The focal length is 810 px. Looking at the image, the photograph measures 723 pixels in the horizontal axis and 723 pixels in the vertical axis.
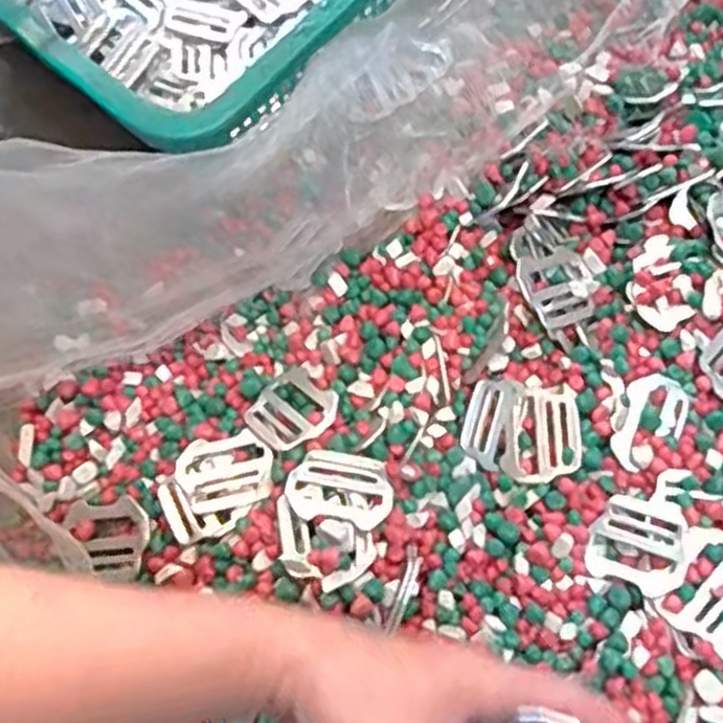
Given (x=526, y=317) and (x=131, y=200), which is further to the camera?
(x=526, y=317)

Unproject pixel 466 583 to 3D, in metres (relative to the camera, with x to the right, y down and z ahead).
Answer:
(0.058, 0.123, 0.450)

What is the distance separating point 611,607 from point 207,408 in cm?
26.7

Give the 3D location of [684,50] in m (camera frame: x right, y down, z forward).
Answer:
(0.225, -0.216, 0.550)

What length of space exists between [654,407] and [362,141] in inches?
10.14

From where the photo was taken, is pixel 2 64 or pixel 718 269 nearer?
pixel 718 269

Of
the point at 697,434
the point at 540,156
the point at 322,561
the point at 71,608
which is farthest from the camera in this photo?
the point at 540,156

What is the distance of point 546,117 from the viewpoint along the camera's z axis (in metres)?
0.497

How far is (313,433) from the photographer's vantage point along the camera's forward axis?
47.2 centimetres

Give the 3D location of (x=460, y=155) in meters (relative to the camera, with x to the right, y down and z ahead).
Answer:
(0.063, -0.130, 0.508)

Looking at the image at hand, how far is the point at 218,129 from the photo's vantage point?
1.534 ft

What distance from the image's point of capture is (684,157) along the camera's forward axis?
1.634 ft

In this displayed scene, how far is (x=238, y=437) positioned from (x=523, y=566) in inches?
7.26

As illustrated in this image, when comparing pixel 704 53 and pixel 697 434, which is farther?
pixel 704 53

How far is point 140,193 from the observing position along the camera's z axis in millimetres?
451

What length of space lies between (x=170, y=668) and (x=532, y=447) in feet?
0.873

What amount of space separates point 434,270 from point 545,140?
0.113m

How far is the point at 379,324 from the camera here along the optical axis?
49.5 cm

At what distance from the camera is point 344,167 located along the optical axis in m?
0.548

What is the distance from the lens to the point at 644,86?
501 millimetres

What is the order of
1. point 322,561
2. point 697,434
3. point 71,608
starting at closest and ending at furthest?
point 71,608
point 322,561
point 697,434

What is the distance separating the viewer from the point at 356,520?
43.4cm

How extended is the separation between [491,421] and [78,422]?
260 millimetres
